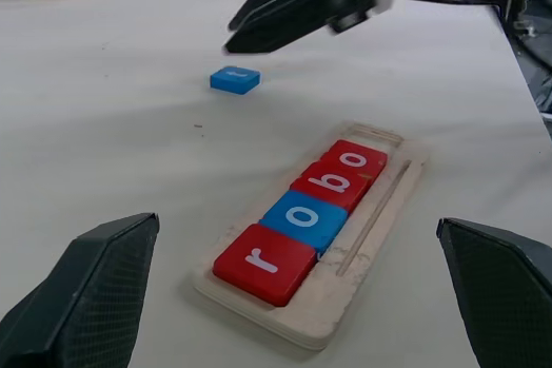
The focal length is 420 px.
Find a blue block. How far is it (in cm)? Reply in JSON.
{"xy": [302, 217], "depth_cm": 19.4}
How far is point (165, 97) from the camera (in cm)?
31.9
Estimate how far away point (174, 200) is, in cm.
21.6
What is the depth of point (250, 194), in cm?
22.8
